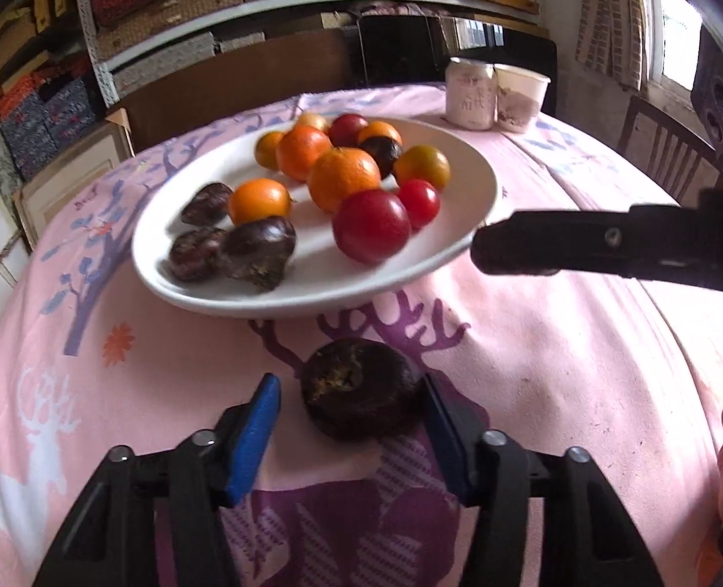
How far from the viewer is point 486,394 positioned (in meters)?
0.119

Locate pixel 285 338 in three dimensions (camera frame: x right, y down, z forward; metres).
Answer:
(-0.037, 0.022, 0.144)

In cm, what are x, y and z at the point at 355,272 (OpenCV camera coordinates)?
(-0.3, -1.1, 15.7)

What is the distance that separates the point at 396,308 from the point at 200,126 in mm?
1077

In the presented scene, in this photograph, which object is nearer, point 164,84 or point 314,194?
point 314,194

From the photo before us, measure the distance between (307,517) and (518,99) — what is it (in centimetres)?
42.5

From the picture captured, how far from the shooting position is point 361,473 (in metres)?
0.102

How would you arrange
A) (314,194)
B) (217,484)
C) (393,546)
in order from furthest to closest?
1. (314,194)
2. (393,546)
3. (217,484)

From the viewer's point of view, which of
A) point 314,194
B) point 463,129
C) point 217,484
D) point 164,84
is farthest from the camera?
point 164,84

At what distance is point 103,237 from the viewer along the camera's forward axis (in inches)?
9.28

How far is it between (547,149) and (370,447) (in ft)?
1.166

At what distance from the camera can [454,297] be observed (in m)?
0.154

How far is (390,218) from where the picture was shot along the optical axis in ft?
0.455

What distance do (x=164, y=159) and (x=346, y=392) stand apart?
435 mm

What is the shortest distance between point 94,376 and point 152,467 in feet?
0.427

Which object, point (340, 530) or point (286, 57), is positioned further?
point (286, 57)

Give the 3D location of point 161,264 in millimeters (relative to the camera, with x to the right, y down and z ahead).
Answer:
(-121, -19, 154)

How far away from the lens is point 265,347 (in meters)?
0.140

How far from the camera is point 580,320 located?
138 millimetres

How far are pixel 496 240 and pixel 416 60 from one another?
1.104 m

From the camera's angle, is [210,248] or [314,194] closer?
[210,248]

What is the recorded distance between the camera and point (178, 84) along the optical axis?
2.326ft

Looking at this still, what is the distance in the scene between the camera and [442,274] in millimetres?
165
